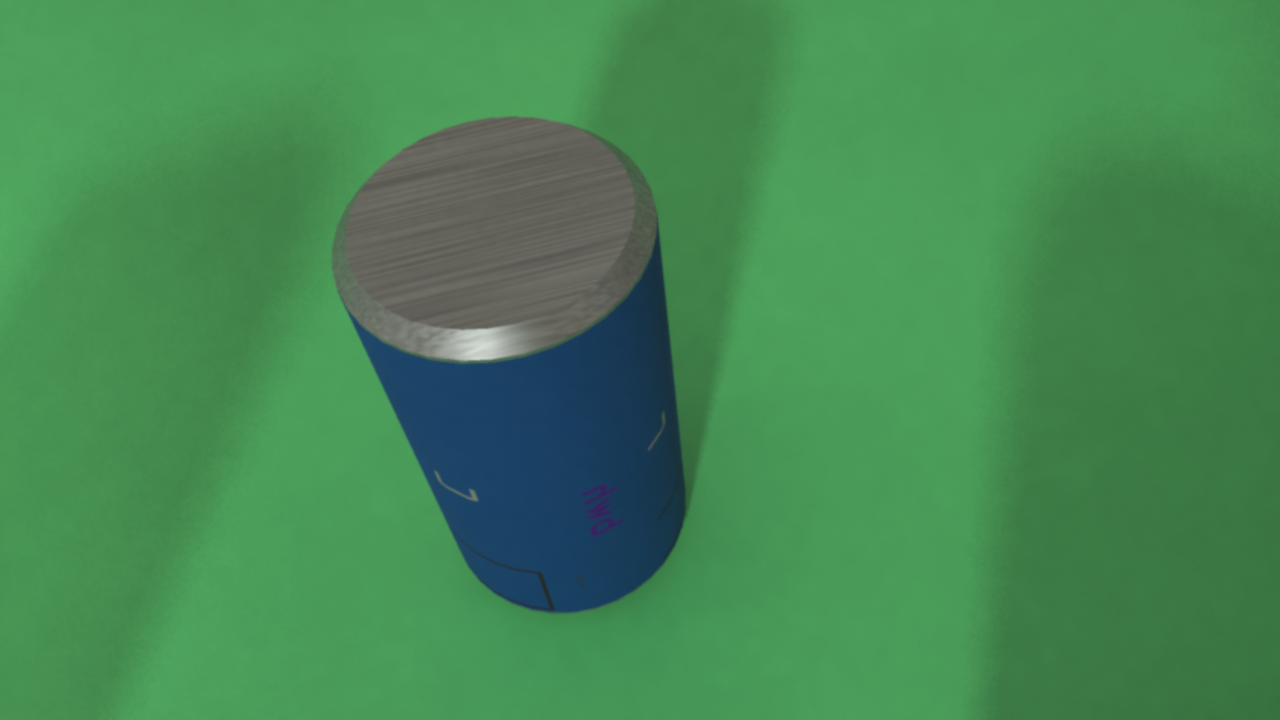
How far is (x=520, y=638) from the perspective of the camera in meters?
0.29

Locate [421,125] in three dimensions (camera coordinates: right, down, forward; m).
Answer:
(-0.084, -0.090, 0.422)

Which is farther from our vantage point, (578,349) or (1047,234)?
(1047,234)

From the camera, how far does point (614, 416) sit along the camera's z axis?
0.23 meters

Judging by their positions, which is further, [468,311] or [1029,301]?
[1029,301]

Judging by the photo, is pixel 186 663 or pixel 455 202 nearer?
pixel 455 202

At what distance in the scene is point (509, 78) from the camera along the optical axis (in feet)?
1.42

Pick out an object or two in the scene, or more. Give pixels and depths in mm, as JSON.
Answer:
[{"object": "can", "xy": [525, 352], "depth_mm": 202}]

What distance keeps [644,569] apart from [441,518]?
0.07 m

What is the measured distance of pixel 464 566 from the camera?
0.31 m

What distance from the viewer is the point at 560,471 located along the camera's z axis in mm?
236

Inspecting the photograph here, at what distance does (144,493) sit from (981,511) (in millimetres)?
246

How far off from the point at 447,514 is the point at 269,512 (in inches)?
3.20

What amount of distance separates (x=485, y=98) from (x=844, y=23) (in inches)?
5.72

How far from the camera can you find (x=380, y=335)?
20.7cm

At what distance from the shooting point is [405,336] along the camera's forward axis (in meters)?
0.20

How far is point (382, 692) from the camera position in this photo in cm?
28.8

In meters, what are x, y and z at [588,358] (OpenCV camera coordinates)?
(-0.010, 0.000, 0.211)
